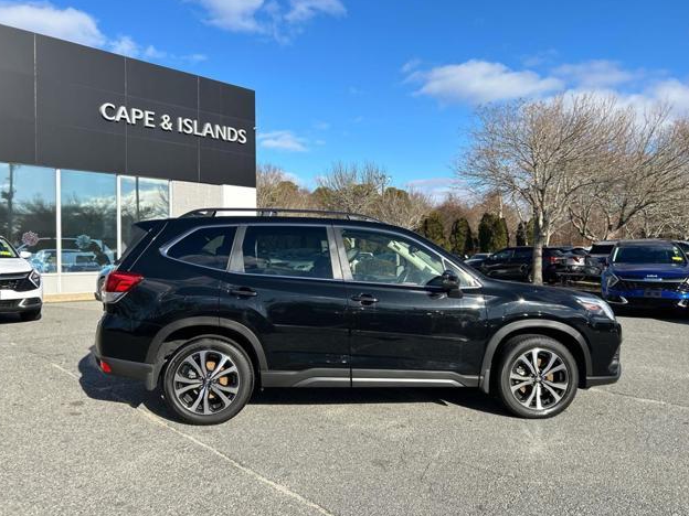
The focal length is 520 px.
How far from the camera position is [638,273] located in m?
10.8

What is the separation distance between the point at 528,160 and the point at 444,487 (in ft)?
54.0

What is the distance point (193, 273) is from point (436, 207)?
49.9m

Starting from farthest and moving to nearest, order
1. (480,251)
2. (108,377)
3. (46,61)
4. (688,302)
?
(480,251)
(46,61)
(688,302)
(108,377)

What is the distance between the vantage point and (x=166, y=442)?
13.1 feet

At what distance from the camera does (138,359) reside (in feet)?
14.3

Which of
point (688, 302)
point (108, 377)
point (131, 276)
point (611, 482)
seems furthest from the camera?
point (688, 302)

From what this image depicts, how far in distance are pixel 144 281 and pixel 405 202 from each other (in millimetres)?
38298

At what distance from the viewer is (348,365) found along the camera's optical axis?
445cm

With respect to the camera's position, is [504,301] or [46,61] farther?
[46,61]

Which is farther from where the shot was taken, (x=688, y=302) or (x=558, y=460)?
(x=688, y=302)

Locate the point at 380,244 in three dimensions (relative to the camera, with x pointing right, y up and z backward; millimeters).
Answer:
(323, 125, -4731)

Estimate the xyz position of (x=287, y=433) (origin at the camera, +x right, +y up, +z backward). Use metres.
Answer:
(-0.46, -1.41, -4.20)

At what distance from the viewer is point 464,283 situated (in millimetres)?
4616

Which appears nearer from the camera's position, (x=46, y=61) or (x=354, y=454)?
(x=354, y=454)

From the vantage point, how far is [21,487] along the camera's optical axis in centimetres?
324

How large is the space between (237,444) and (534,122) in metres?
16.4

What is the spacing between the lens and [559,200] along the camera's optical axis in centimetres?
1917

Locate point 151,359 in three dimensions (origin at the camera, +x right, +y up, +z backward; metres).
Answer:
(-1.60, -0.85, -4.35)

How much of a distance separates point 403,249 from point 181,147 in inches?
553

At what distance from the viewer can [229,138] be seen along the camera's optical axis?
18264 mm

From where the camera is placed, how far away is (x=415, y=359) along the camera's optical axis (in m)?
4.49

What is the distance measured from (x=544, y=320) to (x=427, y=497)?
207cm
